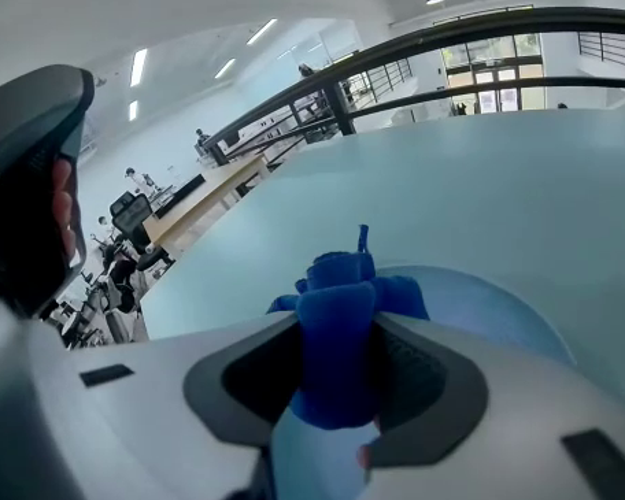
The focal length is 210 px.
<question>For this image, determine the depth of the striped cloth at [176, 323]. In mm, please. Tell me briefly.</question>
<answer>The camera can't see the striped cloth from here.</answer>
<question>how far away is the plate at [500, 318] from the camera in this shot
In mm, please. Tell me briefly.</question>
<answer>The plate at [500, 318] lies at roughly 124 mm from the camera.</answer>
